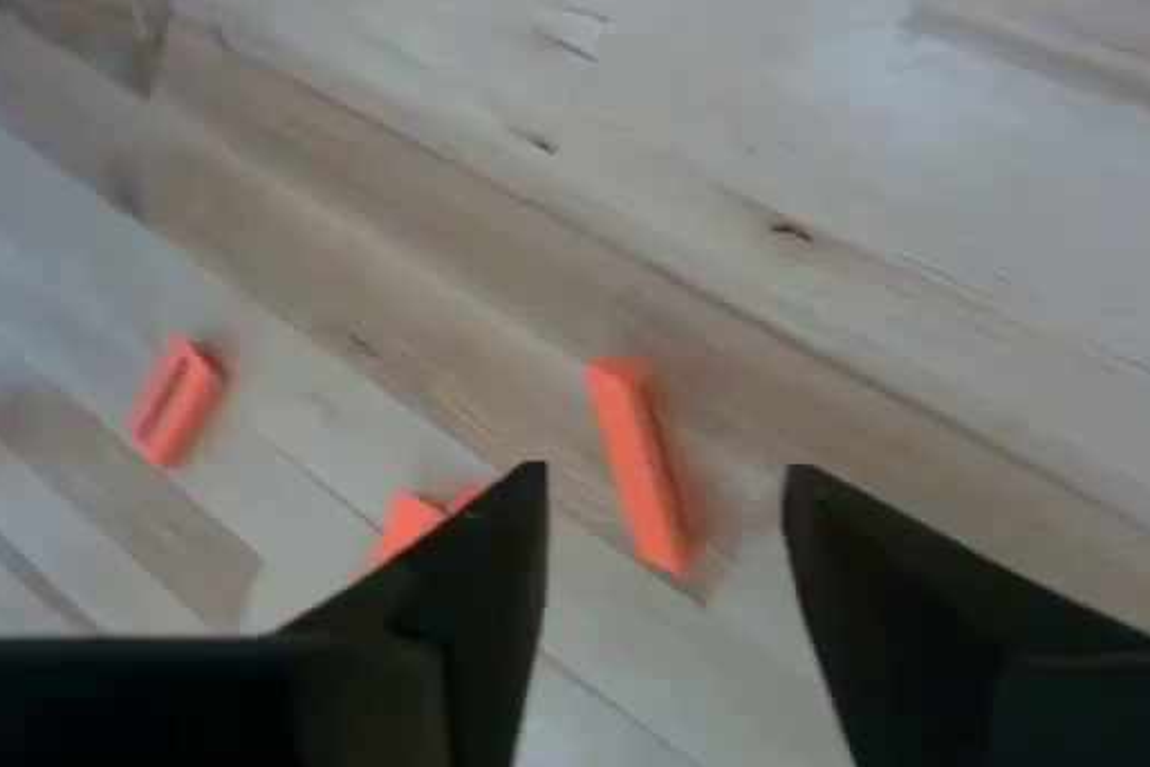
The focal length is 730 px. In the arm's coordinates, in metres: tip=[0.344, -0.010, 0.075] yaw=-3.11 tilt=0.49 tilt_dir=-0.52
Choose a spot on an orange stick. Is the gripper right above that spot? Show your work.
Orange stick: pixel (622, 384)
Spot straight below the gripper: (778, 404)
Error right in the image ≈ -0.041 m
Error up in the image ≈ 0.003 m
Image right, in the arm's axes = (cos(yaw), sin(yaw)) = (cos(-3.11), sin(-3.11)) = (-1.000, -0.032)
Image up, in the arm's axes = (-sin(yaw), cos(yaw)) = (0.032, -1.000)
Move = error right × image right + error up × image up = -0.041 × (-1.000, -0.032) + 0.003 × (0.032, -1.000) = (0.041, -0.002) m
New position = tip + move = (0.344, -0.010) + (0.041, -0.002) = (0.385, -0.012) m
Distance to move = √(0.041² + (-0.002)²) = 0.041 m
Lined up (within 0.02 m)? 0.041 ≥ 0.02, so no
